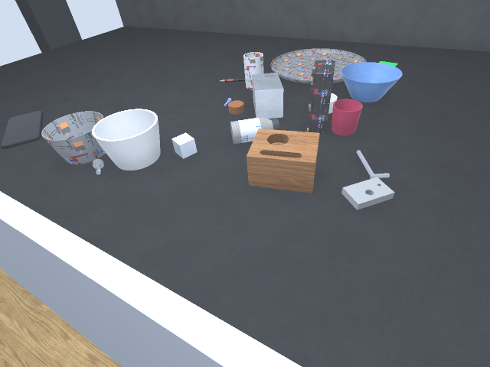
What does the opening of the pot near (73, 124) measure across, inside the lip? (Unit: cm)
11.0 cm
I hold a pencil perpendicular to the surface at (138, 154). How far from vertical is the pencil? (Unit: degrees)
78°
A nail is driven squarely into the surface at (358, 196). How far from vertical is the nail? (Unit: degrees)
1°
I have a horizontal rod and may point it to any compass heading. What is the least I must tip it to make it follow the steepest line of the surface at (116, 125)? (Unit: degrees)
80°
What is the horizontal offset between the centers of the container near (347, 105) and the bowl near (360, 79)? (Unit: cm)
17.4 cm
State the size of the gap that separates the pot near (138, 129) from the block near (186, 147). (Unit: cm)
2.3 cm
